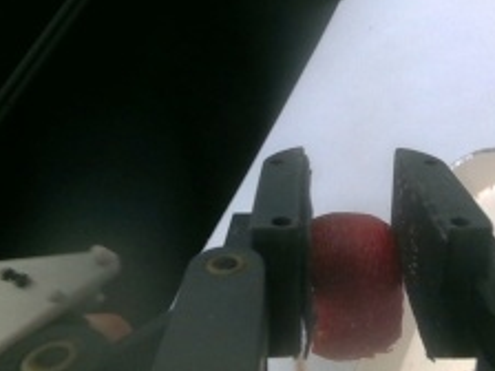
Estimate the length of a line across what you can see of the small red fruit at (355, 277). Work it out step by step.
Physical span ≈ 3.0 cm
Opposite edges: (354, 212), (358, 358)
Span in the image = √((358 - 354)² + (358 - 212)²) = 146 px
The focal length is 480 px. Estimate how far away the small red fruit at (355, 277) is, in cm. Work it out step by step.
Depth = focal length · physical span / span in the image = 480 · 3.0 / 146 = 9.9 cm
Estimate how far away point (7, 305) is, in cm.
13.8
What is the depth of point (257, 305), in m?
0.062
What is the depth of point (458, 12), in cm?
34.2
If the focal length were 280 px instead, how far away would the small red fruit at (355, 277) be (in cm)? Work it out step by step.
Depth = focal length · physical span / span in the image = 280 · 3.0 / 146 = 5.8 cm
